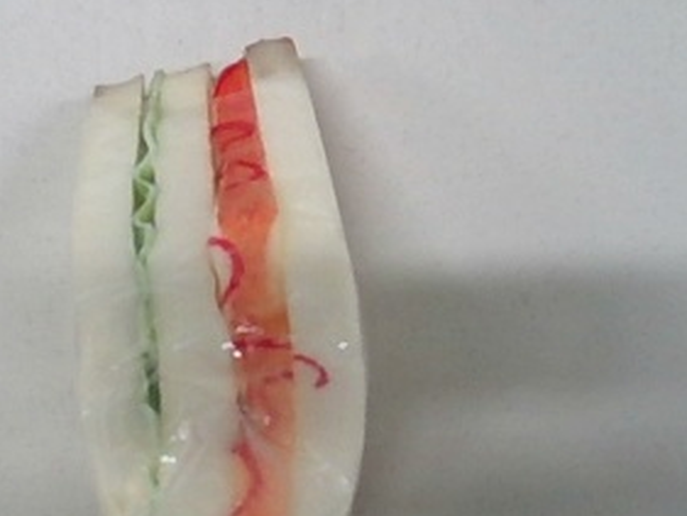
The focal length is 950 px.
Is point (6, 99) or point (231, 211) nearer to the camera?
point (231, 211)

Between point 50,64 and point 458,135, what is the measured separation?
98 mm

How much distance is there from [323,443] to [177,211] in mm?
47

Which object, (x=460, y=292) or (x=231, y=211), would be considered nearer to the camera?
(x=231, y=211)

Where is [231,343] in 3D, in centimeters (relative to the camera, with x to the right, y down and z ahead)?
(-1.7, 1.3, 14.3)

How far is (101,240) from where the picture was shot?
0.515 feet

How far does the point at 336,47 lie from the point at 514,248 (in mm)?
65

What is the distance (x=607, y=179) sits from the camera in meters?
0.234

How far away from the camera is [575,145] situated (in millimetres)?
233

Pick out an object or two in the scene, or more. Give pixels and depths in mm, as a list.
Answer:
- sandwich [216, 353]: 142 mm

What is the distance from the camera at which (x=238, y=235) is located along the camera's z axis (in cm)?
15.3

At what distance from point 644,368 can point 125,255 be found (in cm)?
14.4

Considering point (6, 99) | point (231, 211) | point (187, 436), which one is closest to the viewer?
point (187, 436)

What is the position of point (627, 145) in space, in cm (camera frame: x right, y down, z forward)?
(6.8, -2.7, 23.4)

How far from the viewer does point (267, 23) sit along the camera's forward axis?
0.224 meters

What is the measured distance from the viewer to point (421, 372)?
23.7cm

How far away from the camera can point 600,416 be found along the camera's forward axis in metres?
0.242

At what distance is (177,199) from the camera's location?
0.160 meters
